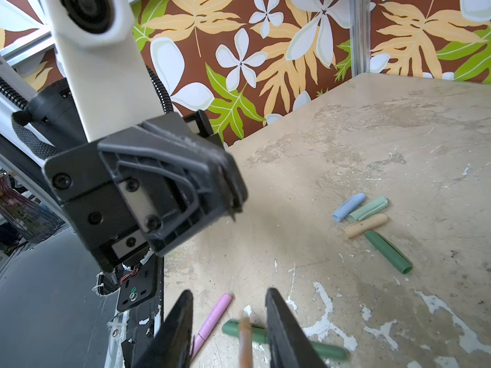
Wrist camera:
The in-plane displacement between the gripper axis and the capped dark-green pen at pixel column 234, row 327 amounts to 1 centimetre to the right and 18 centimetres down.
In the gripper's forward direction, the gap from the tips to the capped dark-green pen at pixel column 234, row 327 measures 10 centimetres.
